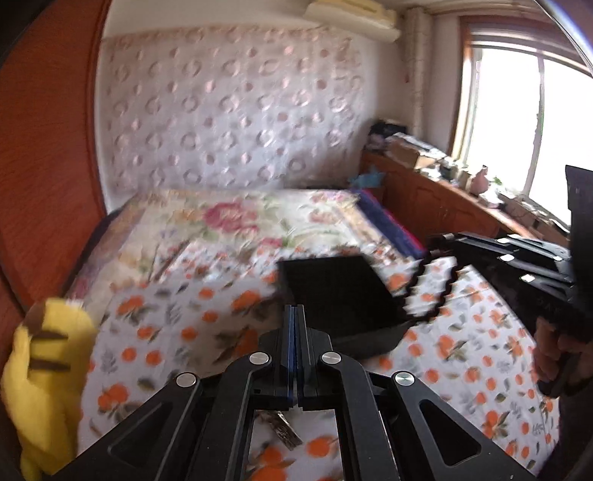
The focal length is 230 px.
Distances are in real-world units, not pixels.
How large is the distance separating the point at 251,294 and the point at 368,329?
16.2 centimetres

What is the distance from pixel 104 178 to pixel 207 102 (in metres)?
1.159

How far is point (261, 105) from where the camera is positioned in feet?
5.624

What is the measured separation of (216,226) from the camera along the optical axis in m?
1.004

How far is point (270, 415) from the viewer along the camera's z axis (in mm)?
172

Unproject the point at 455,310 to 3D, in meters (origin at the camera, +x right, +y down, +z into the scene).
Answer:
(0.265, 0.111, 0.309)

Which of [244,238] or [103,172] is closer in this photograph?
[244,238]

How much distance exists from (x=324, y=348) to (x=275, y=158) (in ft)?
6.843

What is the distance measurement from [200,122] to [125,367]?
1936 millimetres

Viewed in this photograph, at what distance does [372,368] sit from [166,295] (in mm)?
282

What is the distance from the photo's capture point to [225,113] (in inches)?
65.52

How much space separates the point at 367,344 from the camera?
0.692 feet

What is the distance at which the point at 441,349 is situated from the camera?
245 millimetres

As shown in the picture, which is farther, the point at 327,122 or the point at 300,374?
the point at 327,122

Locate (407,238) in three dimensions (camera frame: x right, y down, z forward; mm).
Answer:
(548, -14, 1069)

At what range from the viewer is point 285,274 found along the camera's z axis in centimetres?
29.2

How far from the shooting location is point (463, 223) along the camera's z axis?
120.2 cm

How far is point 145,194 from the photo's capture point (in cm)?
113.5

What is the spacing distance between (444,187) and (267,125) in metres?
1.483

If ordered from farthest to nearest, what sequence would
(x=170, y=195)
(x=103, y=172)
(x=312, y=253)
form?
(x=103, y=172) → (x=170, y=195) → (x=312, y=253)

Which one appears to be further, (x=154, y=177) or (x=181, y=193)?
(x=154, y=177)

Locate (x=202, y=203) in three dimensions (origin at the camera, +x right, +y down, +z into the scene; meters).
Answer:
(-0.506, -0.202, 1.178)

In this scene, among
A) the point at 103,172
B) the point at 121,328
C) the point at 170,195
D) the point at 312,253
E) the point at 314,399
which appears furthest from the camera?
the point at 103,172
